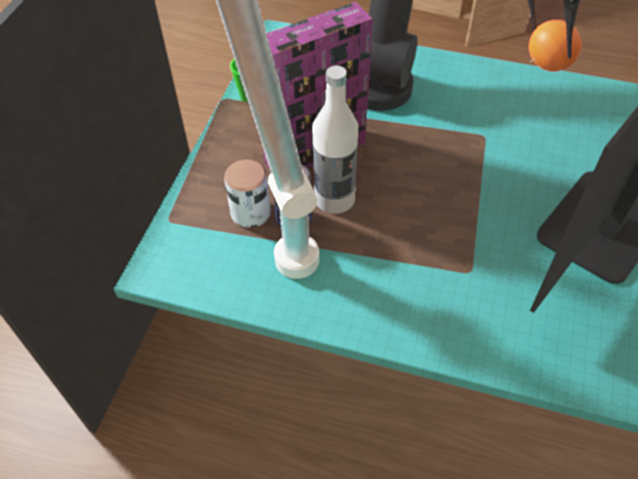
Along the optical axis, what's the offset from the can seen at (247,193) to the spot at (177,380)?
The extra depth of the spot at (177,380) over the can seen at (247,193) is 847 millimeters.

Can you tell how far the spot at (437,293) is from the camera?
Along the camera's viewing axis, the spot at (437,293) is 1165 millimeters out.

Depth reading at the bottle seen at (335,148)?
The distance between the lens and the bottle seen at (335,148) is 1134 millimeters.

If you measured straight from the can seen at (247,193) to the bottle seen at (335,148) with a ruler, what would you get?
Between the can seen at (247,193) and the bottle seen at (335,148), the distance is 171 millimeters.

